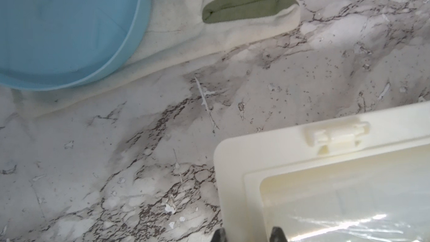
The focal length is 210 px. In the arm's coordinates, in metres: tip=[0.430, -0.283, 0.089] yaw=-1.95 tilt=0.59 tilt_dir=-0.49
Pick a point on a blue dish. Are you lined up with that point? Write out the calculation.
Blue dish: at (56, 4)
Going straight down, the gripper lands at: (243, 236)
Offset right in the image ≈ -0.142 m
Offset up in the image ≈ 0.142 m
Image right, in the arm's axes = (cos(yaw), sin(yaw)) = (cos(-1.95), sin(-1.95)) = (-0.370, -0.929)
Image up, in the arm's axes = (-sin(yaw), cos(yaw)) = (0.929, -0.370)
Move = offset right × image right + offset up × image up = -0.142 × (-0.370, -0.929) + 0.142 × (0.929, -0.370) = (0.184, 0.079) m
New position = tip + move = (0.430, -0.283) + (0.184, 0.079) = (0.614, -0.204) m
Distance to move = √(0.184² + 0.079²) = 0.200 m
Lined up (within 0.02 m)? 0.200 ≥ 0.02, so no
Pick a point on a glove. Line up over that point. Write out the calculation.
Glove: at (232, 20)
Going straight down, the gripper lands at: (243, 236)
Offset right in the image ≈ -0.004 m
Offset up in the image ≈ 0.135 m
Image right, in the arm's axes = (cos(yaw), sin(yaw)) = (cos(-1.95), sin(-1.95)) = (-0.370, -0.929)
Image up, in the arm's axes = (-sin(yaw), cos(yaw)) = (0.929, -0.370)
Move = offset right × image right + offset up × image up = -0.004 × (-0.370, -0.929) + 0.135 × (0.929, -0.370) = (0.127, -0.046) m
New position = tip + move = (0.430, -0.283) + (0.127, -0.046) = (0.557, -0.329) m
Distance to move = √(0.127² + (-0.046)²) = 0.135 m
Lined up already (within 0.02 m)? 0.135 ≥ 0.02, so no
